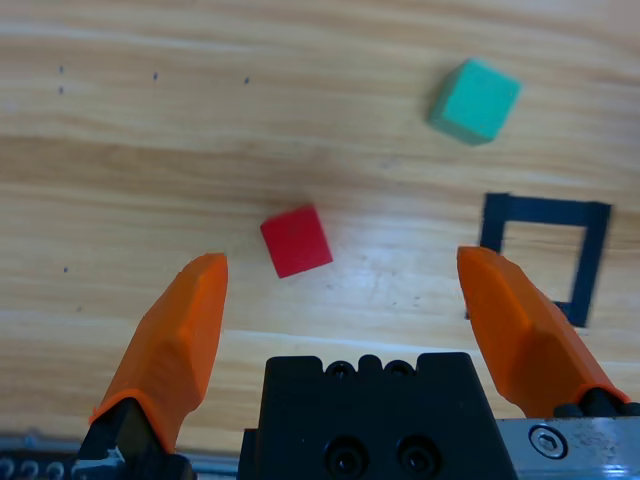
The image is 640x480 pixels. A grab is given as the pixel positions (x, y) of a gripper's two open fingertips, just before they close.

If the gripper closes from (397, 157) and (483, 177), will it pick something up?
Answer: No

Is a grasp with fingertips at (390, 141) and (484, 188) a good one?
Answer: No

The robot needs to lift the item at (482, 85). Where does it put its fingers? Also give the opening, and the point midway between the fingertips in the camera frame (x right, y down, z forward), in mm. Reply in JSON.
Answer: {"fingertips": [[422, 74], [509, 131]], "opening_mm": 76, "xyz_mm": [106, -101, 281]}

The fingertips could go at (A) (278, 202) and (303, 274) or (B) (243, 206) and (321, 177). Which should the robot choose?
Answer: A

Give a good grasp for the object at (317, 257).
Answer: [[260, 249], [337, 222]]

